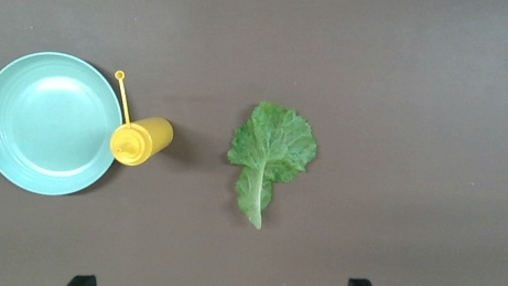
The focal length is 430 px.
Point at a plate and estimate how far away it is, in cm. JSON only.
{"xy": [50, 108], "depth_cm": 60.2}
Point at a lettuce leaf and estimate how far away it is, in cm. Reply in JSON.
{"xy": [272, 147], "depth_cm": 59.9}
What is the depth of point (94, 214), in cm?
62.1
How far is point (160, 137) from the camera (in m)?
0.528
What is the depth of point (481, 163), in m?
0.619
